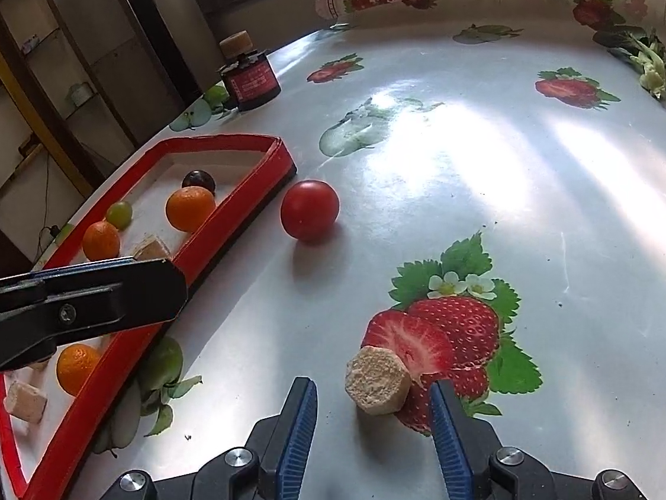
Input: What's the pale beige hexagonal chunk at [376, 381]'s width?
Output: 2.6cm
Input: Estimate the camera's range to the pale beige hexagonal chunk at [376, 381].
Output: 12.6cm
